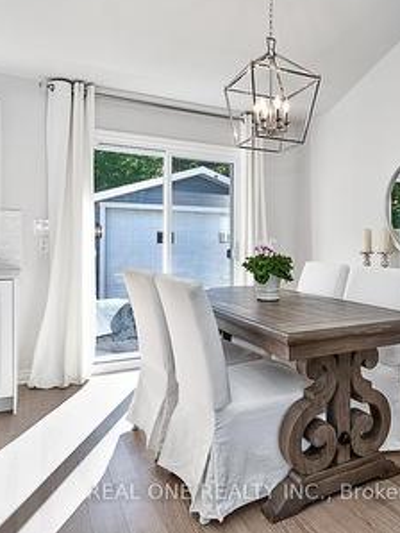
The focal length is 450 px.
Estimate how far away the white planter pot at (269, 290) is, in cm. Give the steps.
Endpoints: (254, 287), (280, 287)
Real size ≈ 15.9 cm
Apparent size = 280 - 254 = 26 px
Distance from the camera = focal length * real size / apparent size = 450 * 15.9 / 26 = 275.2 cm
